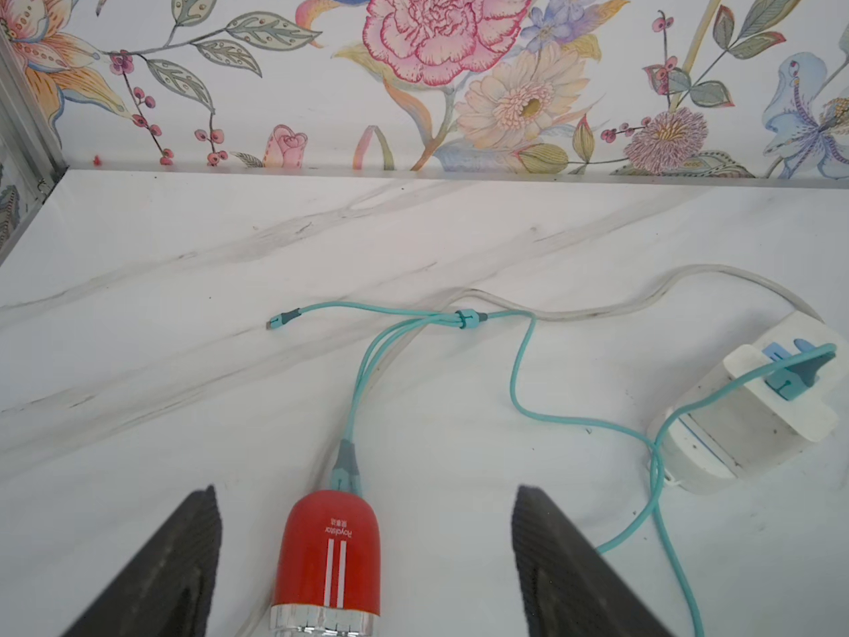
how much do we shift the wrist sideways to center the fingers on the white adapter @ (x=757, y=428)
right 22.2 cm
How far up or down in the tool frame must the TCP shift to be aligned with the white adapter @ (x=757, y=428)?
down 10.9 cm
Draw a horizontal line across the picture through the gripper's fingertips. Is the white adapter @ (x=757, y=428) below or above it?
above
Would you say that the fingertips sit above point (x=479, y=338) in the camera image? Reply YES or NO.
NO
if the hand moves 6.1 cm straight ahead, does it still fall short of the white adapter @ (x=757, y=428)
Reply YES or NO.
YES
